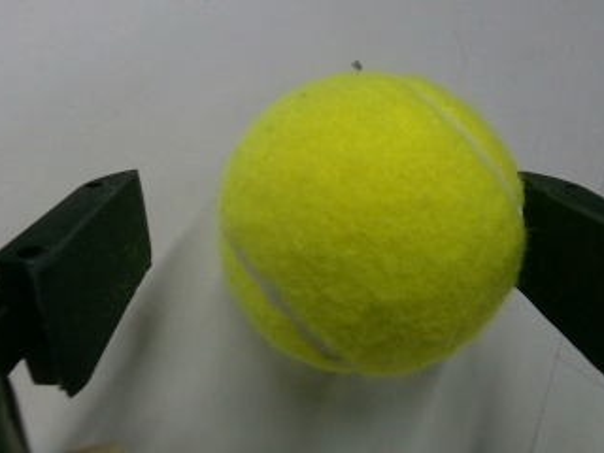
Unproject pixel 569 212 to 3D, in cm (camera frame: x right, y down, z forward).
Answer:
(4.9, -0.3, 7.5)

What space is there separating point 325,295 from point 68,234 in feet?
0.143

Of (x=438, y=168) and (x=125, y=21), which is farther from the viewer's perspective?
(x=125, y=21)

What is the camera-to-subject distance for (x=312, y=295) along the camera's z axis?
68 millimetres

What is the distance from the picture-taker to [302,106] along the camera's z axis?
0.074 meters

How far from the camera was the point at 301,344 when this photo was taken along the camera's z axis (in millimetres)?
79

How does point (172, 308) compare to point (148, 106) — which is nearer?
point (172, 308)

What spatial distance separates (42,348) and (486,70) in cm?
19.2

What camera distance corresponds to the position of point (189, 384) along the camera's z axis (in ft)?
0.340

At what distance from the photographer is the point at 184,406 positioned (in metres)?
0.101

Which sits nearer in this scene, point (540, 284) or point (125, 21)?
point (540, 284)

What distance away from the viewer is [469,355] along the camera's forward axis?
0.122 metres

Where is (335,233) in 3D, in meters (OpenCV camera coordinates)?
(0.005, 0.001, 0.065)

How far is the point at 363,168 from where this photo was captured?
65 mm

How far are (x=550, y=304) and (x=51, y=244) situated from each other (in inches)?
3.57

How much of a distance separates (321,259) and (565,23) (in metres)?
0.219

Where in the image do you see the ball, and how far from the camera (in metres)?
(370, 221), 0.064 metres

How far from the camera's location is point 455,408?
11.4cm
